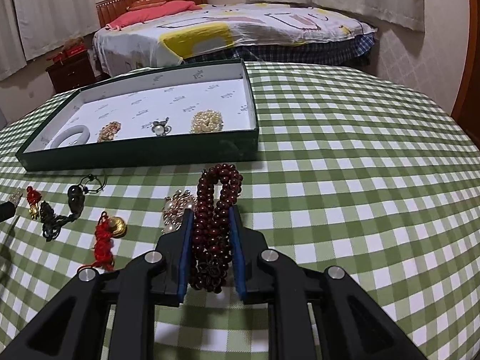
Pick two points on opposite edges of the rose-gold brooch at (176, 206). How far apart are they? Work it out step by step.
Real size: about 3.5 cm
Endpoints: (162, 224), (190, 191)
Size in pixels = sqrt((190 - 162)^2 + (224 - 191)^2) = 43 px
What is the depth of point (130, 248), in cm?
14.9
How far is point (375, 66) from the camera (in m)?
1.112
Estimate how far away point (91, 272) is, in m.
0.060
